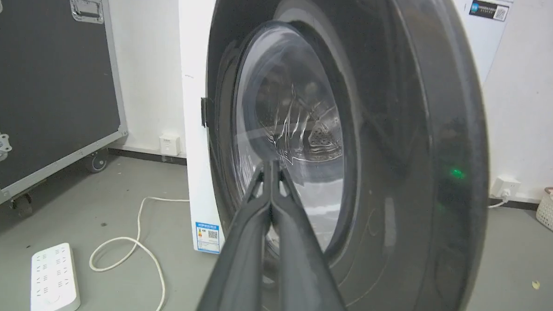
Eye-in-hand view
(1) Find the real distance, not the image one, between the black wheeled case at (42,86) and the spot at pixel (177,88).
Solution: 47.6cm.
(2) Find the real distance, not the image one, between the spot at pixel (495,224) and the spot at pixel (74,94).
Solution: 185.3cm.
(3) Find the real distance, not the image one, between the spot at pixel (34,299) and the spot at pixel (182,260).
Solution: 34.5cm.
(4) Find the real distance, not the image one, between the spot at pixel (202,215) and the spot at pixel (162,195).
Solution: 43.9cm.
